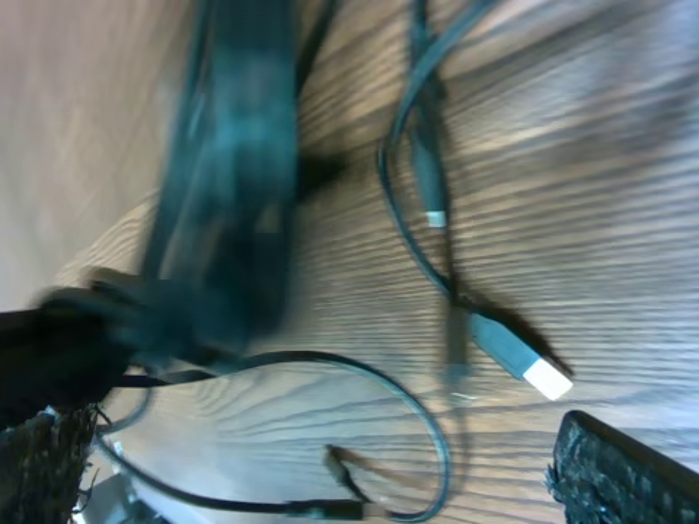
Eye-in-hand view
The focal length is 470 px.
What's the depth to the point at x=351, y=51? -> Approx. 7.9 inches
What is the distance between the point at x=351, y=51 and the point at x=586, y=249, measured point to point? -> Approx. 4.8 inches
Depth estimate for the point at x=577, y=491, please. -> Approx. 3.5 inches
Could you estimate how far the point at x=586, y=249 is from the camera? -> Approx. 6.2 inches
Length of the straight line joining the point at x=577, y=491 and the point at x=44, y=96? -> Approx. 24.9 inches
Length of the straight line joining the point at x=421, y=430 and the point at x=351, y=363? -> Approx. 2.0 inches
